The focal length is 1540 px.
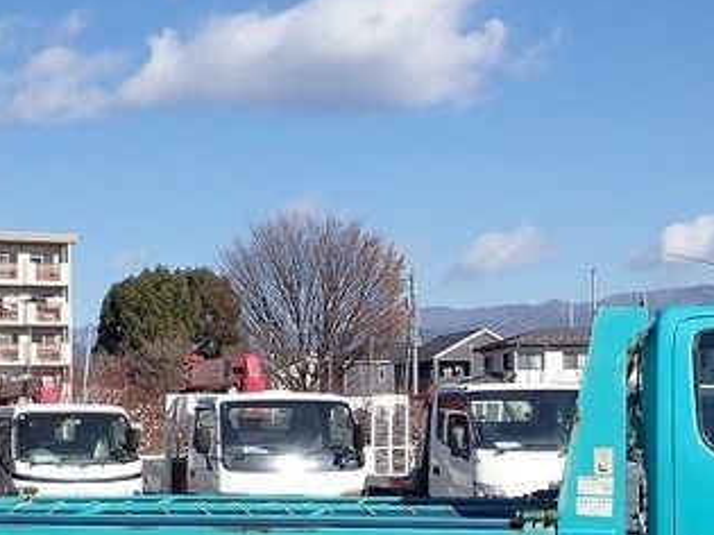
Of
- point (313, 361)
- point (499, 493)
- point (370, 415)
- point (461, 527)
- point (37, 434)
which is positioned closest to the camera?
point (461, 527)

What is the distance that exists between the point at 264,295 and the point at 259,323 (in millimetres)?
981

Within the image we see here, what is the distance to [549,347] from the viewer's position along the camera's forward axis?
68083 millimetres

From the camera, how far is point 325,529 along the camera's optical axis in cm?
656

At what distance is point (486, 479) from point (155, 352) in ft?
135

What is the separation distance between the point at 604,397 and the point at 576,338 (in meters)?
62.5

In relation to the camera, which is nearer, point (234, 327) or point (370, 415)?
point (370, 415)

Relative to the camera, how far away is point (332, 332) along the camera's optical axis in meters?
51.9

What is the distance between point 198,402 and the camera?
802 inches

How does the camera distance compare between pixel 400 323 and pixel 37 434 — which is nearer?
pixel 37 434

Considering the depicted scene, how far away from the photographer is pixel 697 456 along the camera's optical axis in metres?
6.41

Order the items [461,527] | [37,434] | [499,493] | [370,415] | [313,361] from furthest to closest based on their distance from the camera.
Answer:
[313,361]
[370,415]
[37,434]
[499,493]
[461,527]

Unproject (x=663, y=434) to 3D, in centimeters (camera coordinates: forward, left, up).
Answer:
(644, -130, -70)

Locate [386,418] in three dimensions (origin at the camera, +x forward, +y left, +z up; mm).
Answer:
(28834, -553, -2834)

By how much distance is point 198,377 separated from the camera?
3149cm

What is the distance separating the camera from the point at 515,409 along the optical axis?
17628mm

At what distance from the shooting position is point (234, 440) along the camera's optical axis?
18.0 meters

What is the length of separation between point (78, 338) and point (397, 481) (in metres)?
53.4

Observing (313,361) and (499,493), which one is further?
(313,361)

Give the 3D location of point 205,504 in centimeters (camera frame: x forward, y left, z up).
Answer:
(815, 81, -126)

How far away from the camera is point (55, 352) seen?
72400 mm

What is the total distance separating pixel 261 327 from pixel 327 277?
3.47m

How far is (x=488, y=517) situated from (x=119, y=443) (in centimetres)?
1335
